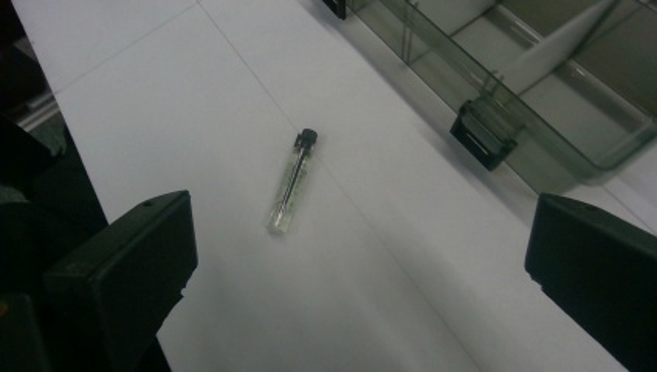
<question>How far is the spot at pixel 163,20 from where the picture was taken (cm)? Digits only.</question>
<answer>21.6</answer>
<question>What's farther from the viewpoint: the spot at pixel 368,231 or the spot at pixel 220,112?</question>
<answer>spot at pixel 220,112</answer>
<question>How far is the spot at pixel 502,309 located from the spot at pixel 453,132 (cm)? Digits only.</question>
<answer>7.9</answer>
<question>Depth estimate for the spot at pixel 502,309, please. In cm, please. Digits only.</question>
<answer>13.8</answer>
